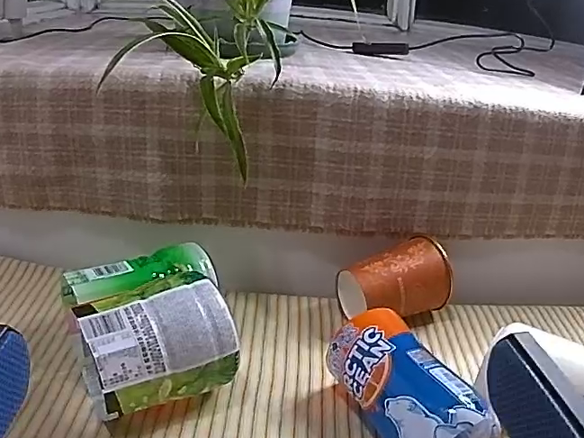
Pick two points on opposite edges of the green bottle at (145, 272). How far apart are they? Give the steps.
True span ≈ 11.8 cm
Edges: (61, 286), (211, 262)
Span in pixels = sqrt((211 - 61)^2 + (286 - 262)^2) = 152 px
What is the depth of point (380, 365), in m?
0.332
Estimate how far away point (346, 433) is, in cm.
34.2
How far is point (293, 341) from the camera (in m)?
0.437
